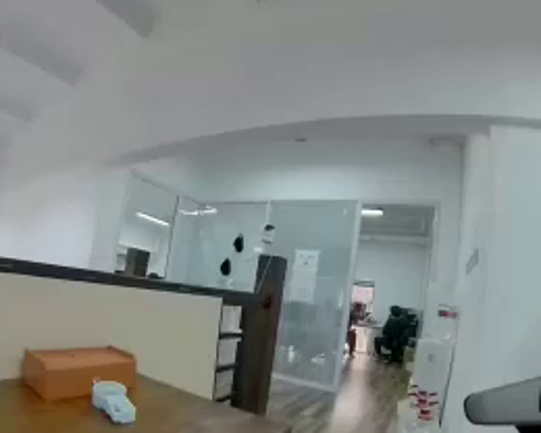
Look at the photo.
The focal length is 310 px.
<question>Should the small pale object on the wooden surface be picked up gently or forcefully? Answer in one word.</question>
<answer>Gently</answer>
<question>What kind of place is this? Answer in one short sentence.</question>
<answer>It is an indoor office space with white walls and glass partitions.</answer>
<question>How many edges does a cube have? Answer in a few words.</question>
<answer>Twelve edges</answer>
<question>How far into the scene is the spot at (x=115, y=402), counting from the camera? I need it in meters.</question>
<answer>0.52 metres</answer>
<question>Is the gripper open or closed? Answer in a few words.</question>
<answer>Can't tell from this view</answer>
